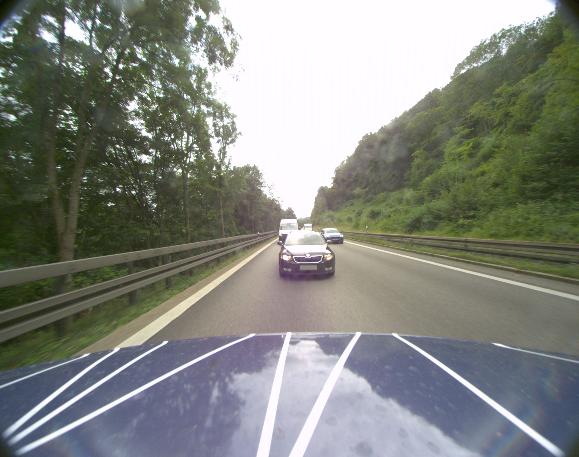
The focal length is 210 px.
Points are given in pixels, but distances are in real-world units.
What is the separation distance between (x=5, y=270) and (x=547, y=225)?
1823cm

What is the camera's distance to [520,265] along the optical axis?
628 centimetres

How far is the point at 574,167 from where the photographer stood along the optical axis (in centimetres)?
881

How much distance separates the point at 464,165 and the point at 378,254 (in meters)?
28.1

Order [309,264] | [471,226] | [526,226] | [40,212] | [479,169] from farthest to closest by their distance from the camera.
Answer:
[479,169] > [471,226] > [526,226] > [40,212] > [309,264]

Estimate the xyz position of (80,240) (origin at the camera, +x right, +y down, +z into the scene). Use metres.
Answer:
(-9.28, 0.52, 9.12)

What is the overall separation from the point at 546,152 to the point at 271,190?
147 feet

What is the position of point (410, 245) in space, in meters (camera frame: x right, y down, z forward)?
(6.99, 0.99, 11.92)

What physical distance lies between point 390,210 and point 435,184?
39.0 m

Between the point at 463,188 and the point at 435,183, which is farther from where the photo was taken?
the point at 435,183

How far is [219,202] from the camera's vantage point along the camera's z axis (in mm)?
21611

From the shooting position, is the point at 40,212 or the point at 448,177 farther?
the point at 448,177

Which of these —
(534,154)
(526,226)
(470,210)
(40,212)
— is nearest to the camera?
(40,212)

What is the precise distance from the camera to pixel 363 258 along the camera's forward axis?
10.3 metres

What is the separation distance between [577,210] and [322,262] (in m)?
9.89

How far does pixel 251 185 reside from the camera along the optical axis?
114 feet

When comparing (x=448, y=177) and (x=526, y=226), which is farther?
(x=448, y=177)

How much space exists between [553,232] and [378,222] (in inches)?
882

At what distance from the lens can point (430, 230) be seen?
1654cm

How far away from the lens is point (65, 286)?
299 cm

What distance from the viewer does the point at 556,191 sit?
9077 millimetres

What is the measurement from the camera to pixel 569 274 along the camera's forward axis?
4983mm

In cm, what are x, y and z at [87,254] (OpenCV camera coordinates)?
(-1041, 132, 1053)
